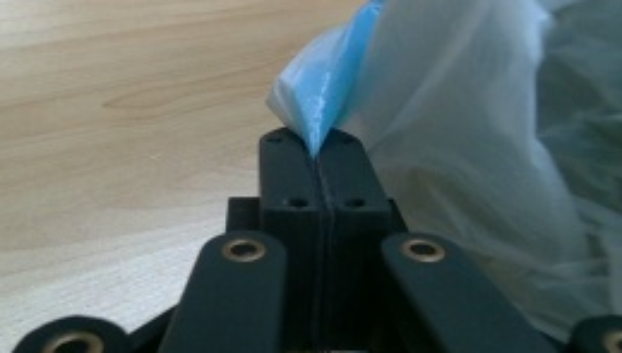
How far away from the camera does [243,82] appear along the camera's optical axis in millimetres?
320

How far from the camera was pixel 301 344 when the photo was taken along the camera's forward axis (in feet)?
0.295

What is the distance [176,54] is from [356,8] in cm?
17.9

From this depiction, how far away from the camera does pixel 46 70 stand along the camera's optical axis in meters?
0.257

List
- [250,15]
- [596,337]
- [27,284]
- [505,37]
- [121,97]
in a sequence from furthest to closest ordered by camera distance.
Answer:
1. [250,15]
2. [121,97]
3. [27,284]
4. [505,37]
5. [596,337]

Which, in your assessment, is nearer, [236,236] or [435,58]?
[236,236]

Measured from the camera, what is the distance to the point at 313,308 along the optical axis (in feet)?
0.291

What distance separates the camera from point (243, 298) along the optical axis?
0.066 m

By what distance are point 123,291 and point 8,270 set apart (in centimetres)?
4.6

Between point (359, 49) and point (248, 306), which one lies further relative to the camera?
point (359, 49)

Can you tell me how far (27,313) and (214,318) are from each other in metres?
0.168

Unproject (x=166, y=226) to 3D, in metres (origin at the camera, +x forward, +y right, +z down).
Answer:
(0.242, -0.068, 0.024)

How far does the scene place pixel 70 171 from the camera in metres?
0.233

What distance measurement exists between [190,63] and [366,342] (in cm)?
25.1

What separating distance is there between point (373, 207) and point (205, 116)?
0.218 meters

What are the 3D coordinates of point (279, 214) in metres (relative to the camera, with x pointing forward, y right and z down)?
(0.085, -0.005, 0.006)

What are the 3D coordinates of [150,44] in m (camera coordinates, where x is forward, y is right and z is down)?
(0.301, -0.095, -0.077)

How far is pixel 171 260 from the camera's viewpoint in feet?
0.766

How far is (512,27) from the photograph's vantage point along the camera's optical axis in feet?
0.388

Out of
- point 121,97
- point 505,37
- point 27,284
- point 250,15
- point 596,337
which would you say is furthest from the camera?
point 250,15

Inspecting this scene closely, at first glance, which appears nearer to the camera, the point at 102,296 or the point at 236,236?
the point at 236,236

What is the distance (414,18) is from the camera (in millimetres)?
131

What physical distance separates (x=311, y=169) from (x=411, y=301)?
0.039m
